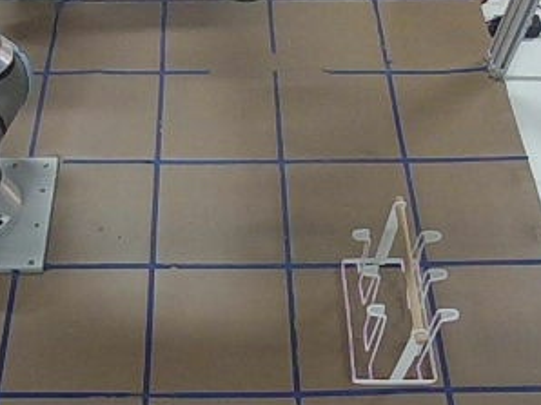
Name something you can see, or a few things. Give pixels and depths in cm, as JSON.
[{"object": "white wire cup rack", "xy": [391, 329], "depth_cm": 111.4}]
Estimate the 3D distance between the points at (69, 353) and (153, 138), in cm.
48.4
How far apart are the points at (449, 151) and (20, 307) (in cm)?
86.0
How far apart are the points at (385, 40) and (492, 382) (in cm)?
80.9
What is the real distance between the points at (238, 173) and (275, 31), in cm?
42.0
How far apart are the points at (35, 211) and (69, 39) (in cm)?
48.4
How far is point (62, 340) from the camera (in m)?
1.116
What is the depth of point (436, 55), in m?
1.446
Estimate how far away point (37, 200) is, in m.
1.242
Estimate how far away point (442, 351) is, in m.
1.093
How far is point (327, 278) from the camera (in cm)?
116.5
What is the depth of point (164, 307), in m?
1.146
